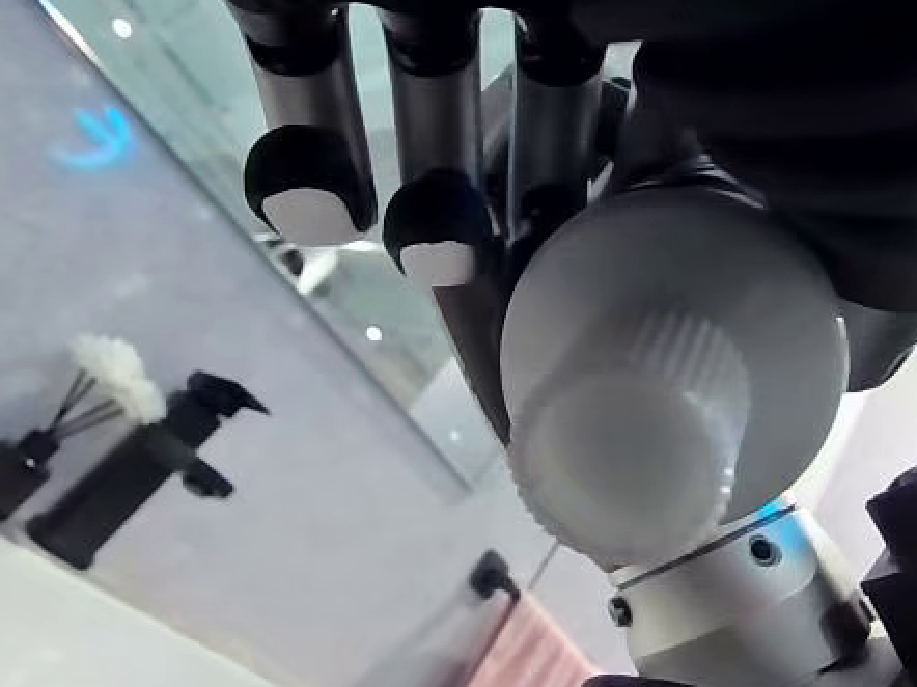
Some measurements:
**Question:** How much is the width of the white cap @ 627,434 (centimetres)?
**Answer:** In reality, the white cap @ 627,434 is 2.9 centimetres wide.

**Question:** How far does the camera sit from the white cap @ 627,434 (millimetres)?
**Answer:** In this image, the depth of the white cap @ 627,434 is roughly 81 millimetres.

